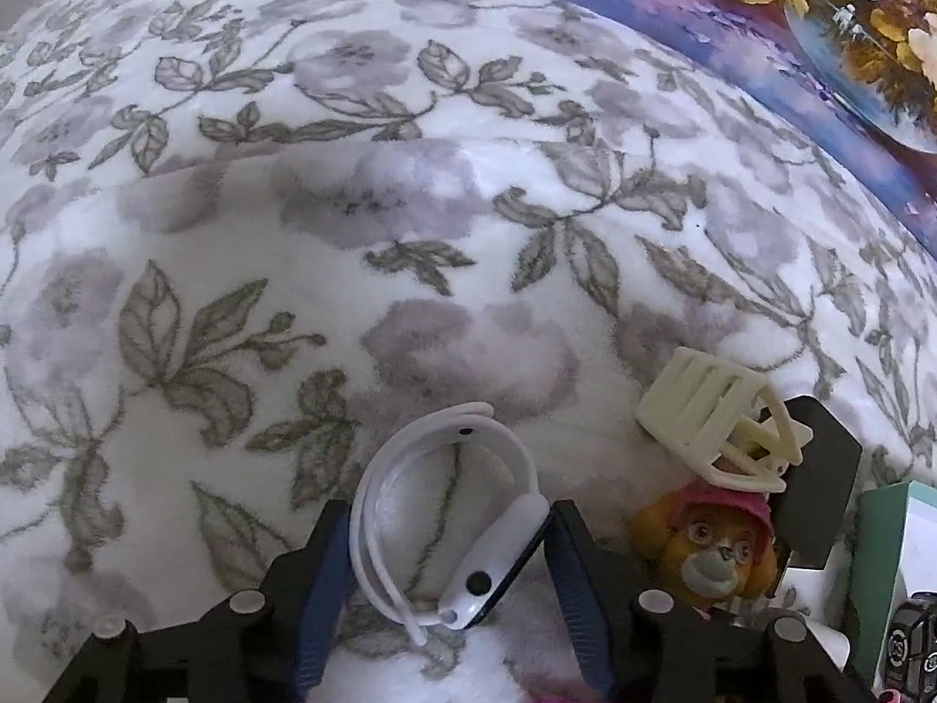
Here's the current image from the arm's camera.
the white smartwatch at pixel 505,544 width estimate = 6 cm.
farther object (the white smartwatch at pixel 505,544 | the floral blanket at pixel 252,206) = The floral blanket.
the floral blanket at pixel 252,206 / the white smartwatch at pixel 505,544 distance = 15 cm.
